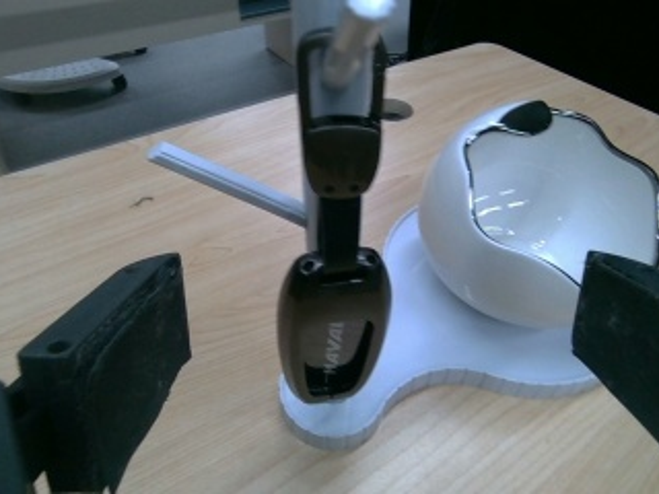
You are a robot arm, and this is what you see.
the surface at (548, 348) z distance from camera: 260 millimeters.
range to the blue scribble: Not visible.
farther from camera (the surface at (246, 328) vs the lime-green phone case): Can't see any lime-green phone case.
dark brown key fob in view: Yes.
